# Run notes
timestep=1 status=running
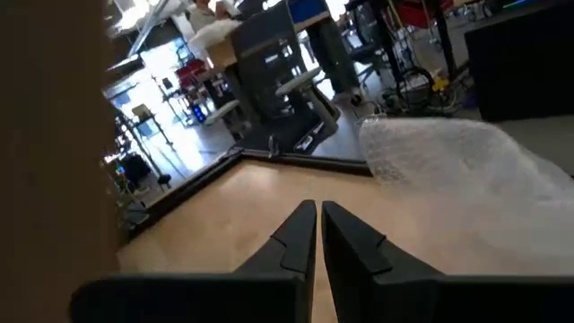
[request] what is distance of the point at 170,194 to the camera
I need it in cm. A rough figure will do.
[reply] Approximately 72 cm.
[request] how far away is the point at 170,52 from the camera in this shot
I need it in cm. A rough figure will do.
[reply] Approximately 421 cm.
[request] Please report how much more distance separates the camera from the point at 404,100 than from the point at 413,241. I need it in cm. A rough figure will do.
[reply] Approximately 157 cm.
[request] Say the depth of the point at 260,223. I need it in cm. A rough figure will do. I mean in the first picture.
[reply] Approximately 47 cm.
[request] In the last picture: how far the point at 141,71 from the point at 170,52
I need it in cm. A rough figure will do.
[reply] Approximately 49 cm.
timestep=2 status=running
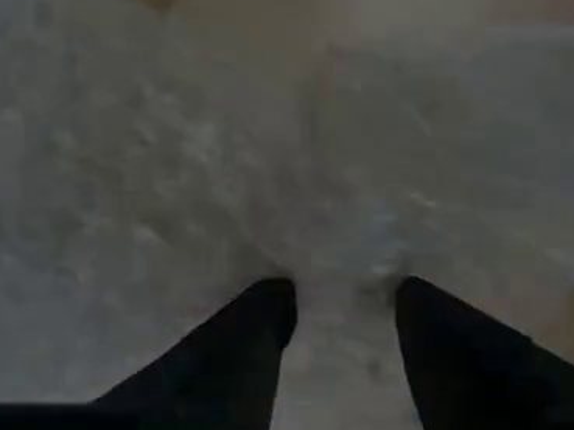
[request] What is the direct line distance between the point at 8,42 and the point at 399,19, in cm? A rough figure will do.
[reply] Approximately 7 cm.
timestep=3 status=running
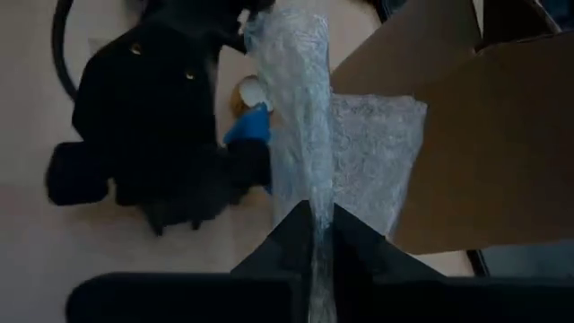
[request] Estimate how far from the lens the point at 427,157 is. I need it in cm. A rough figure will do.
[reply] Approximately 34 cm.
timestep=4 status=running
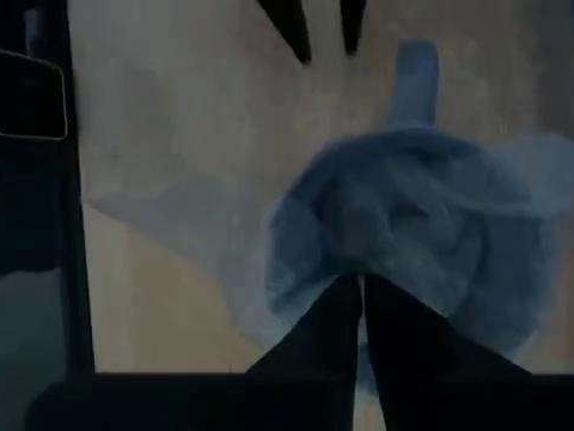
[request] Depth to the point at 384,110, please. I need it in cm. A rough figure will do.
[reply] Approximately 20 cm.
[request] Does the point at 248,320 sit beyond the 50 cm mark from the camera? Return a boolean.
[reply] False
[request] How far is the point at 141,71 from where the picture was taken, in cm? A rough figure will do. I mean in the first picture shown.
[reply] Approximately 406 cm.
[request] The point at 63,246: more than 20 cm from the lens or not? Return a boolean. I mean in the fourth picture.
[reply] True
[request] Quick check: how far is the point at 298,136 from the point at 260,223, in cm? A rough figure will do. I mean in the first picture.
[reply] Approximately 80 cm.
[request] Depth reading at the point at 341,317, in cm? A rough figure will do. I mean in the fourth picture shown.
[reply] Approximately 7 cm.
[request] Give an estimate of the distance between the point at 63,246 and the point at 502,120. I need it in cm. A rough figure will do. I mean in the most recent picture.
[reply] Approximately 27 cm.
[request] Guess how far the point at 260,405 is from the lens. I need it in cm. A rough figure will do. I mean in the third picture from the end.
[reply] Approximately 8 cm.
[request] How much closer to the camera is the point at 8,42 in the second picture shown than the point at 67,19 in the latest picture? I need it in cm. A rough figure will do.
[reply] 16 cm.
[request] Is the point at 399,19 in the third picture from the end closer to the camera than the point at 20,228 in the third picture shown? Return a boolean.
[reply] True
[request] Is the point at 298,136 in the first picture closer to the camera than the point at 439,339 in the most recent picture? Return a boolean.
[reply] False
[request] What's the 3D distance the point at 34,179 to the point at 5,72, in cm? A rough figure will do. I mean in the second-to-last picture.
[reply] Approximately 12 cm.
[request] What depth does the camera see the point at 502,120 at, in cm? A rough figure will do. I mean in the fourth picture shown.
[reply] Approximately 19 cm.
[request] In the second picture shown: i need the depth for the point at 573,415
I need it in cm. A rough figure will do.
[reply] Approximately 5 cm.
